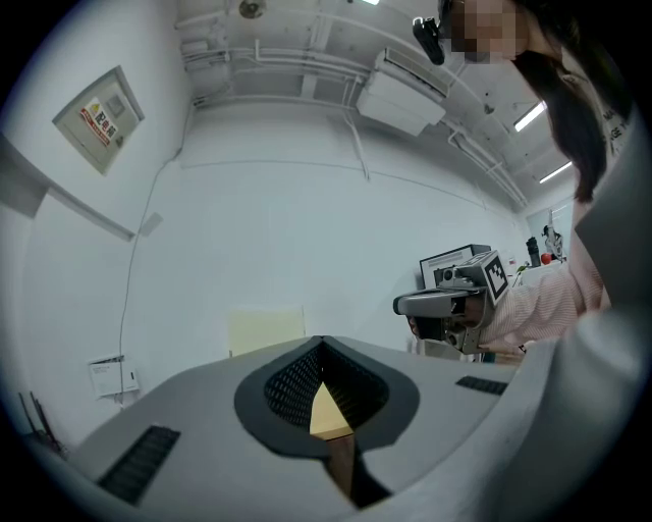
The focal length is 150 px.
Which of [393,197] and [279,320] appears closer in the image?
[279,320]

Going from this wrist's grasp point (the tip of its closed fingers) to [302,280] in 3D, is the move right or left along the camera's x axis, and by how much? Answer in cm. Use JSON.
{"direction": "left", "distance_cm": 15.5}

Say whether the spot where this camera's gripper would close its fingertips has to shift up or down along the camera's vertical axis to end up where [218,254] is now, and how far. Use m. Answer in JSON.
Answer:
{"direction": "up", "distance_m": 0.084}

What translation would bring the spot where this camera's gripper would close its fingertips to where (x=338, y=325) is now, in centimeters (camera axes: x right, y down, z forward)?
(8.2, 38.2, 83.8)

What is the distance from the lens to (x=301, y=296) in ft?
3.107

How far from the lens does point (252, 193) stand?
41.45 inches

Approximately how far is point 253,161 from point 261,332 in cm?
134.6

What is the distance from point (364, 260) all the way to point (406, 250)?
17.72 inches

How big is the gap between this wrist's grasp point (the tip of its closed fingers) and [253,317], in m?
0.419

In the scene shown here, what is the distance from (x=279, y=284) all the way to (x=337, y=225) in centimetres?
59.8

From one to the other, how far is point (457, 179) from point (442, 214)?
4.144 ft

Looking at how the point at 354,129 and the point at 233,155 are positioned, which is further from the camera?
the point at 354,129

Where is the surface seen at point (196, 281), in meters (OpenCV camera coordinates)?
(-0.829, 0.148, 0.815)

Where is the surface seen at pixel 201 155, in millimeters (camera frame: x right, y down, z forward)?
(-1136, -953, 1020)

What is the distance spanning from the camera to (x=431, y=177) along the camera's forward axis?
66.43 inches

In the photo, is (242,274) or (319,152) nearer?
(242,274)

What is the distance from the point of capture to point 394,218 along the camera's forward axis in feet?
4.263

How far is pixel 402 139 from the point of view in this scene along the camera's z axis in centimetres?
182.6

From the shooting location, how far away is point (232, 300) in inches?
33.33

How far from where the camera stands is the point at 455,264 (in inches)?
31.80

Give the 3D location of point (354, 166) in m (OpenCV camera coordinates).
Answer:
(0.286, -0.907, 1.362)

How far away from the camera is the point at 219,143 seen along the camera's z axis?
1.093 m

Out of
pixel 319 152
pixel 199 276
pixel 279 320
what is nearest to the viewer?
pixel 279 320

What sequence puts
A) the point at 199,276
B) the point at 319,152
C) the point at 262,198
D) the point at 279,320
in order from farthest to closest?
the point at 319,152, the point at 262,198, the point at 199,276, the point at 279,320

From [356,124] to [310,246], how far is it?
186.1 centimetres

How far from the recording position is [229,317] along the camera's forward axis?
1.393 ft

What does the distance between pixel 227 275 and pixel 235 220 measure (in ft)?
1.275
